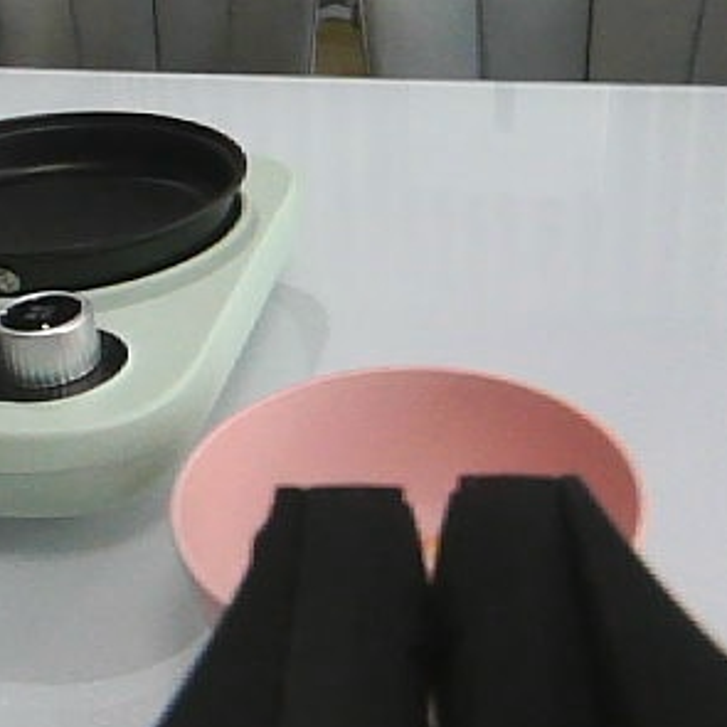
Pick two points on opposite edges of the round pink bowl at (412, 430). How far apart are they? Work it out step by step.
Real size ≈ 13.0 cm
Opposite edges: (171, 508), (611, 435)
Apparent size = √((611 − 171)² + (508 − 435)²) = 446 px
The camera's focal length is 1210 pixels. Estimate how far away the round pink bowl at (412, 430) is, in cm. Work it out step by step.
Distance from the camera = focal length × real size ÷ apparent size = 1210 × 13.0 ÷ 446 = 35.3 cm
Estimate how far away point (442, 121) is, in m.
0.824
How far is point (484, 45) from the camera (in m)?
1.343
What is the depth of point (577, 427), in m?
0.371
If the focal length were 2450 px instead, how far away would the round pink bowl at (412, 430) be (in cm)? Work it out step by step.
Distance from the camera = focal length × real size ÷ apparent size = 2450 × 13.0 ÷ 446 = 71.4 cm
